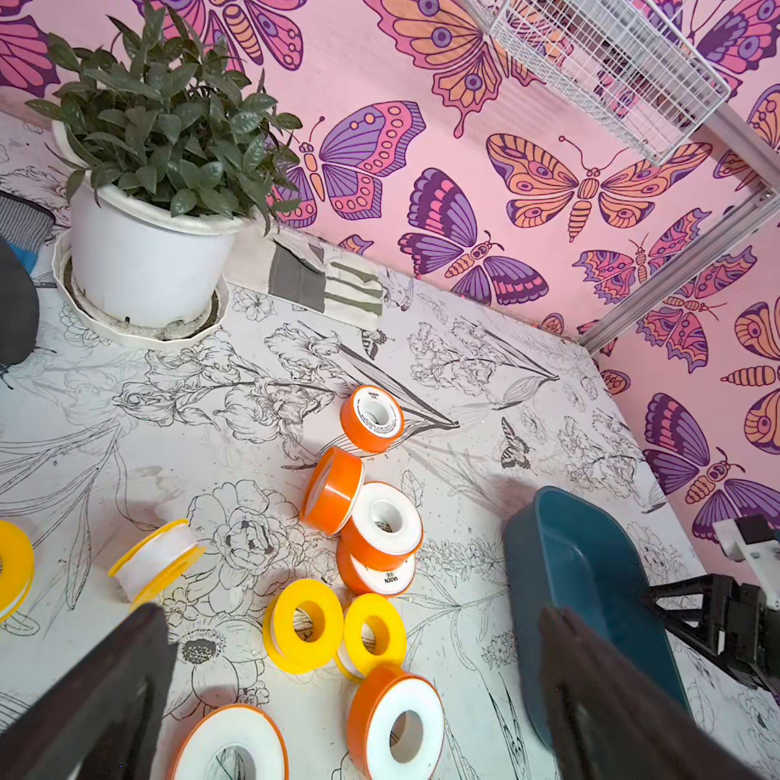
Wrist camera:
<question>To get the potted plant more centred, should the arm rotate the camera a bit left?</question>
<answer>yes</answer>
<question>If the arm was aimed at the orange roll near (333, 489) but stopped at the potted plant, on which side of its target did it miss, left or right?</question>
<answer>left</answer>
